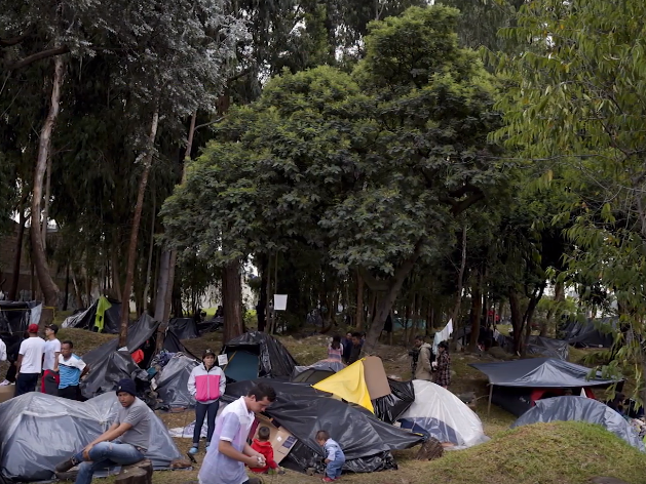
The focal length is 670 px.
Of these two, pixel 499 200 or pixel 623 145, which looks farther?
pixel 499 200

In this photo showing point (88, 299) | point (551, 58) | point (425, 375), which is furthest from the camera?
point (88, 299)

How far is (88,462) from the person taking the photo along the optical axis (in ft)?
17.3

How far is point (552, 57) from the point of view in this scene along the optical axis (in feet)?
21.1

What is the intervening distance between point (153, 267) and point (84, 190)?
7085 mm

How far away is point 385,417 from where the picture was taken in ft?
35.2

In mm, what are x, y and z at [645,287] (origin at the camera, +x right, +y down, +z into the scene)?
(3202, 454, 6636)

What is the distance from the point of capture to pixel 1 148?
729 inches

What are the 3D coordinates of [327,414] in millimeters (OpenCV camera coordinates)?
(56, 2343, 9125)

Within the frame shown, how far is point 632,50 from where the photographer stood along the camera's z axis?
590cm

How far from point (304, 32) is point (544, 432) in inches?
581

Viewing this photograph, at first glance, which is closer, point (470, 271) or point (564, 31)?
point (564, 31)

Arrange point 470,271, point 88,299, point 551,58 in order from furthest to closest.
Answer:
point 88,299
point 470,271
point 551,58

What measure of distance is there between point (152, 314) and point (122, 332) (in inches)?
479

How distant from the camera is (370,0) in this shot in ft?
73.1

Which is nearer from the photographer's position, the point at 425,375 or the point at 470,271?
the point at 425,375

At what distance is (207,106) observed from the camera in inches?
587

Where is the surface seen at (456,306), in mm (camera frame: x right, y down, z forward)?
(3846, 1849, 19342)

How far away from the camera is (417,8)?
13.8 metres

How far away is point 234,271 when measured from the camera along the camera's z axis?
18.7m

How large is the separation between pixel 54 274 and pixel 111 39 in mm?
26669

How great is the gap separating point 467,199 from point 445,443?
19.8ft

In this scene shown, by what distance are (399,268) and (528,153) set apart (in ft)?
19.3
